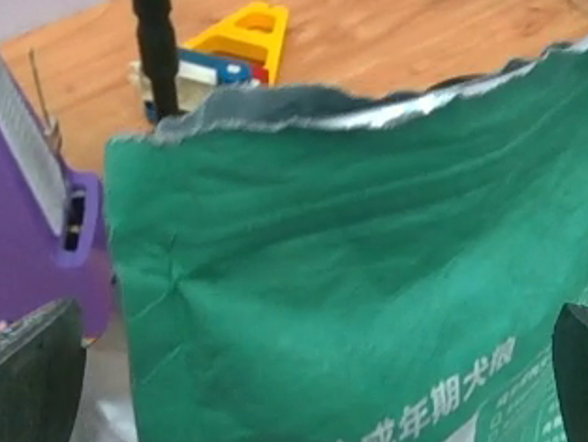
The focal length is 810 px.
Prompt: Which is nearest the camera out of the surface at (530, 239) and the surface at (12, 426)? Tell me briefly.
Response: Should be the surface at (12, 426).

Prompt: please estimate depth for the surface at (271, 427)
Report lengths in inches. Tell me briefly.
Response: I'd estimate 5.4 in.

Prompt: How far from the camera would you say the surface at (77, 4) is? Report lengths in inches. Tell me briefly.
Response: Roughly 30.2 in from the viewpoint.

